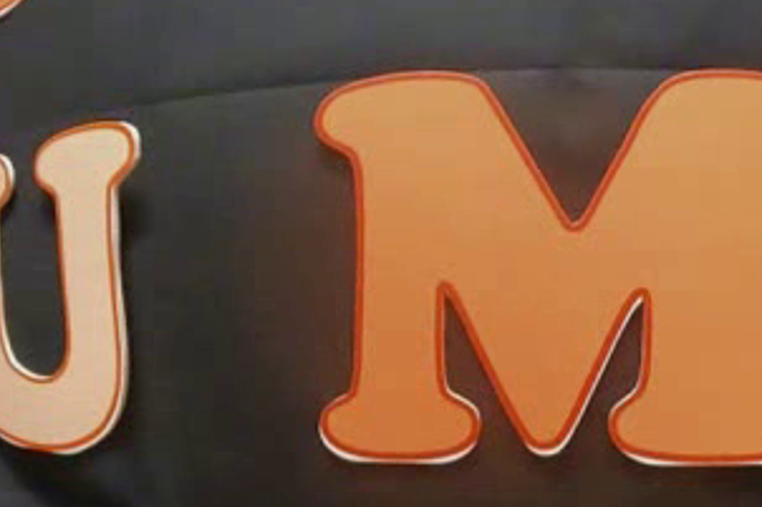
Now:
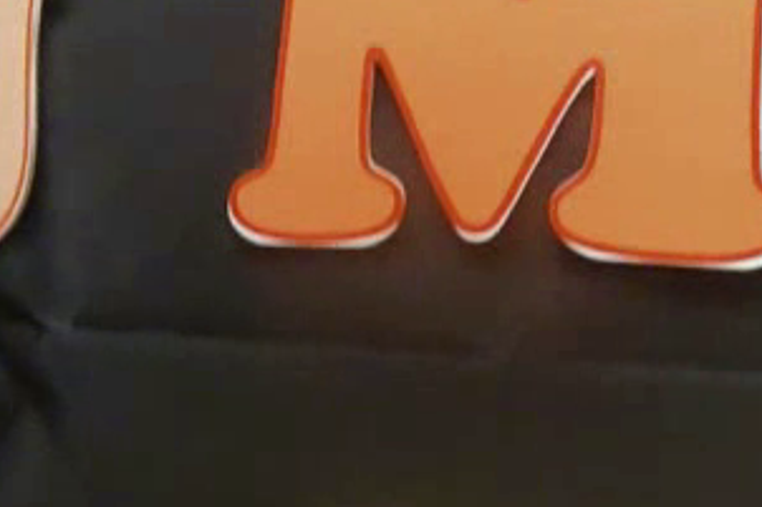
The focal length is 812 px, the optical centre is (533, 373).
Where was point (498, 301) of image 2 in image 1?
[566, 500]
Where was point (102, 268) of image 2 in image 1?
[199, 472]
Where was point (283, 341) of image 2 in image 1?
out of view
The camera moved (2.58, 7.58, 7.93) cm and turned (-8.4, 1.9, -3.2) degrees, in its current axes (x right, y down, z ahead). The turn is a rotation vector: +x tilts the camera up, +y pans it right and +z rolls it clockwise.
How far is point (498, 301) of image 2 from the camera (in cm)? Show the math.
Match in image 1: (566, 500)
Lens distortion: too large to triangulate
Depth ≈ 55.6 cm
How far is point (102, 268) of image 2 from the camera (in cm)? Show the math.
Match in image 1: (199, 472)
Lens distortion: too large to triangulate
Depth ≈ 57.2 cm
